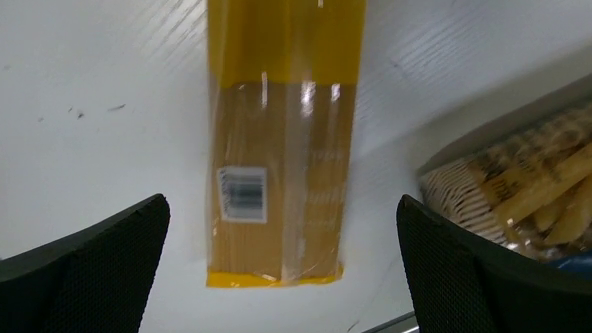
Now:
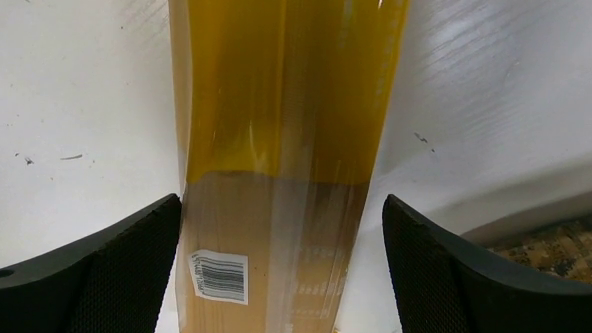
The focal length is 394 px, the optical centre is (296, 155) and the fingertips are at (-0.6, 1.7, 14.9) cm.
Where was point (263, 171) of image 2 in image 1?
[276, 79]
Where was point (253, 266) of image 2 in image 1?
[271, 178]
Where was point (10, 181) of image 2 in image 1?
[62, 135]
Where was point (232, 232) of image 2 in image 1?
[254, 140]
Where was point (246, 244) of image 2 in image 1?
[265, 154]
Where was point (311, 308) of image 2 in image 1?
[319, 219]
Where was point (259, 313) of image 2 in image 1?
[276, 231]
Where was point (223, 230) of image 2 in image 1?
[245, 141]
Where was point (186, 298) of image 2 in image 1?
[213, 227]
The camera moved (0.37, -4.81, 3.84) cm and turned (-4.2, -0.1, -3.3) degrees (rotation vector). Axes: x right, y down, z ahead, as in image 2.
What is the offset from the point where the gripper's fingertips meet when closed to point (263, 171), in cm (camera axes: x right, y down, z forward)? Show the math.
In image 1: (276, 79)
Lens distortion: small
Without the rotation = (276, 79) rotated by (4.2, 0.1, 3.3) degrees = (282, 48)
Shift in y = 48 - 171 = -123 px
Pixels from centre = 48 - 155 = -107 px
Depth = (focal length · move down - pixels from centre · move ahead) / shift = (394 · (-4.81) - (-107) · 3.84) / (-123) = (-1895.14 - (-410.88)) / (-123) = -1484.26 / (-123) = 12.1 cm
Right of the camera = (x - centre x) · depth / focal length = (263 - 296) · 12.1 / 394 = -1.0 cm
Down from the camera = (y - centre y) · depth / focal length = (171 - 155) · 12.1 / 394 = 0.5 cm
Offset = (right, down, depth) - fingertips = (-1.0, 0.5, 12.1) - (-0.6, 1.7, 14.9) = (-0.4, -1.2, -2.8) cm
Between the fingers? no
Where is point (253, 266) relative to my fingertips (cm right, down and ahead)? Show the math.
In image 1: (271, 178)
Lens distortion: small
Without the rotation = (271, 178) rotated by (4.2, 0.1, 3.3) degrees = (271, 148)
Shift in y = 148 - 266 = -118 px
Pixels from centre = 148 - 155 = -7 px
Depth = (focal length · move down - pixels from centre · move ahead) / shift = (394 · (-4.81) - (-7) · 3.84) / (-118) = (-1895.14 - (-26.88)) / (-118) = -1868.26 / (-118) = 15.8 cm
Right of the camera = (x - centre x) · depth / focal length = (253 - 296) · 15.8 / 394 = -1.7 cm
Down from the camera = (y - centre y) · depth / focal length = (266 - 155) · 15.8 / 394 = 4.5 cm
Offset = (right, down, depth) - fingertips = (-1.7, 4.5, 15.8) - (-0.6, 1.7, 14.9) = (-1.1, 2.8, 0.9) cm
Between the fingers? no
